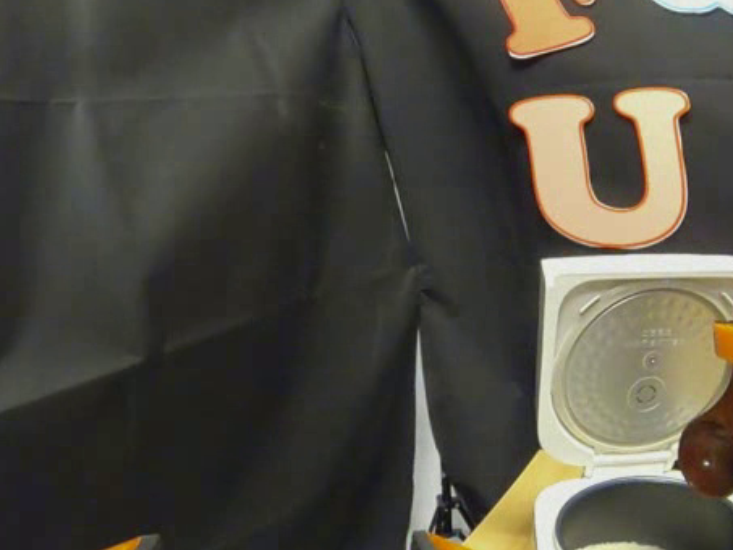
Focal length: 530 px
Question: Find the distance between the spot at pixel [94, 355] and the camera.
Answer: roughly 55.0 centimeters

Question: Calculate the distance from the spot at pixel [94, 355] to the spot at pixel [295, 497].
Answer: roughly 48.7 centimeters

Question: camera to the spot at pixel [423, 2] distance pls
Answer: roughly 99.0 centimeters

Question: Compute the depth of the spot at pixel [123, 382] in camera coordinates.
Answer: roughly 57.3 centimeters

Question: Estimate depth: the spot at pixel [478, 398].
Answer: roughly 109.7 centimeters

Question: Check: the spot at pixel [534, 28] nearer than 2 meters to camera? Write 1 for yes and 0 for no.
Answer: 1

